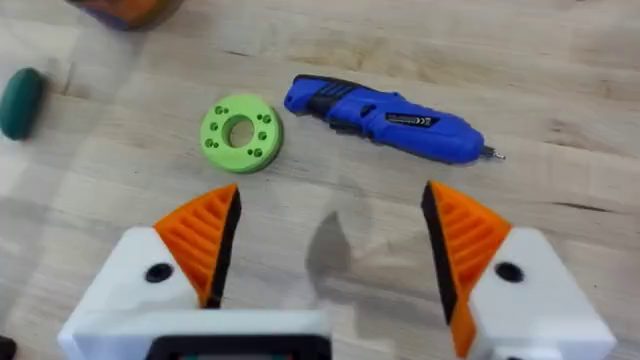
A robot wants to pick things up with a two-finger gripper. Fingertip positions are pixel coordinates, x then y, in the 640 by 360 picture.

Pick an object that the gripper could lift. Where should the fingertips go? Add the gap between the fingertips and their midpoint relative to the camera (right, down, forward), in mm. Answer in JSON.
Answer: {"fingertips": [[239, 183], [247, 137]], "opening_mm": 54, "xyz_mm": [-91, -16, 410]}

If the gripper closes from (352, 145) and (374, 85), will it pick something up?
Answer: Yes

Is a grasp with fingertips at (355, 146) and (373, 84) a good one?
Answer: Yes

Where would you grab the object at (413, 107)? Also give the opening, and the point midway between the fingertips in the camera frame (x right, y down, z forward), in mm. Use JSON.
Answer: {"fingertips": [[370, 152], [391, 87]], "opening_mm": 76, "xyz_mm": [60, -58, 388]}

